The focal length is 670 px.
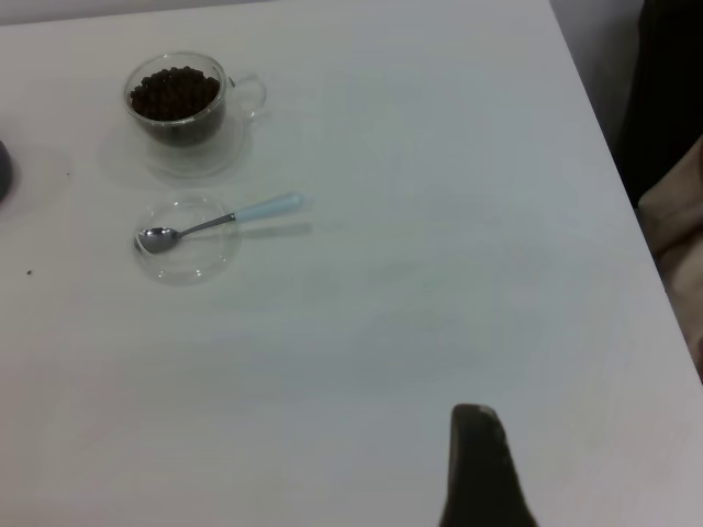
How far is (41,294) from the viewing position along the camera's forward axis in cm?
54.9

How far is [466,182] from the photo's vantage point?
59.8 centimetres

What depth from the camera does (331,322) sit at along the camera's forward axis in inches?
20.83

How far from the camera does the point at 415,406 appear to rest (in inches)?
19.33

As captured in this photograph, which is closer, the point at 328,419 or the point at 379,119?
the point at 328,419

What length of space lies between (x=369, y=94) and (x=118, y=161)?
24.7 centimetres

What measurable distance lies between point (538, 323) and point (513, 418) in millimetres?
82

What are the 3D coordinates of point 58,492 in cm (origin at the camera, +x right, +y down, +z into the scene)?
(-19.9, 15.4, 46.7)

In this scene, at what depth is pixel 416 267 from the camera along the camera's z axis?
55.3cm

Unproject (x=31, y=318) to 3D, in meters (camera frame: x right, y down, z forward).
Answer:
(-0.251, 0.039, 0.538)

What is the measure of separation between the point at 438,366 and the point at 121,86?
1.394 feet

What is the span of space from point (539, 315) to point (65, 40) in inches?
22.00

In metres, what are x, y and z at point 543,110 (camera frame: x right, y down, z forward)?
(0.187, -0.152, 0.639)

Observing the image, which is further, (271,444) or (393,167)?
(393,167)

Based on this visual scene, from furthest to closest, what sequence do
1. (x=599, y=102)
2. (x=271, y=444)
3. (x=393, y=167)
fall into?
(x=599, y=102) → (x=393, y=167) → (x=271, y=444)

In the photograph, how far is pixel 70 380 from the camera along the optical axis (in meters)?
0.510

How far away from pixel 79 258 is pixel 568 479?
0.420 metres

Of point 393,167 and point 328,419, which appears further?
point 393,167

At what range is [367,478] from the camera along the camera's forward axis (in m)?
0.466

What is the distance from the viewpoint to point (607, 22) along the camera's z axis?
2.875 ft

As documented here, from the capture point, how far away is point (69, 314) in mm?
539

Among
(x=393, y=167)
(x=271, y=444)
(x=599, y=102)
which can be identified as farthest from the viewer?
(x=599, y=102)

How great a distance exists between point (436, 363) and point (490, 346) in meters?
0.044
